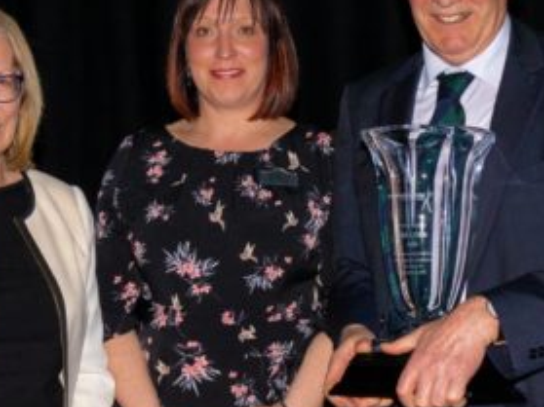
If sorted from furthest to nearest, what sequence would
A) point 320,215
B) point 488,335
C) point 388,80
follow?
point 320,215 > point 388,80 > point 488,335

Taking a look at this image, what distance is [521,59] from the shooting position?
91.4 inches

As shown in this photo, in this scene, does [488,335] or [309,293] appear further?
[309,293]

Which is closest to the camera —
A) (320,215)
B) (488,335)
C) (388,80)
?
(488,335)

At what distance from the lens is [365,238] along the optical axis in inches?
97.2

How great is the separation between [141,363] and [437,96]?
988mm

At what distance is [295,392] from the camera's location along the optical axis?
2921 millimetres

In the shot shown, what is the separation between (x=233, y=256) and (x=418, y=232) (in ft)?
2.65

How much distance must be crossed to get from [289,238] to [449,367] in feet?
3.16

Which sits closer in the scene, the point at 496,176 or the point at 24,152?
the point at 496,176

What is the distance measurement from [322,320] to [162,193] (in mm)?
440

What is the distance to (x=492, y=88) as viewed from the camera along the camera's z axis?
235 centimetres

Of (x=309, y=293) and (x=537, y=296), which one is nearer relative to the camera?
(x=537, y=296)

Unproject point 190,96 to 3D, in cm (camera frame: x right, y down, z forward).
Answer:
(-19, -25, 323)

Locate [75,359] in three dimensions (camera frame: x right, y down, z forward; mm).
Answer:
(-376, 298, 2689)

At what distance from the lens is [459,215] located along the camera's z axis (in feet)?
7.29

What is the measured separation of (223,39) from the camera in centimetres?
308

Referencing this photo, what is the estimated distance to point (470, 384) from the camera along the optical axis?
82.2 inches

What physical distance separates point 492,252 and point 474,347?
215mm

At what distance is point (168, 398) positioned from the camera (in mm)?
2968

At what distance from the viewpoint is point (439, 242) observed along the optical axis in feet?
7.25

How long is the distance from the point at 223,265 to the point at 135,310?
0.24 metres

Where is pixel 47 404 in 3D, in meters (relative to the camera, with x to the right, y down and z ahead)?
(-0.41, 0.37, 2.60)
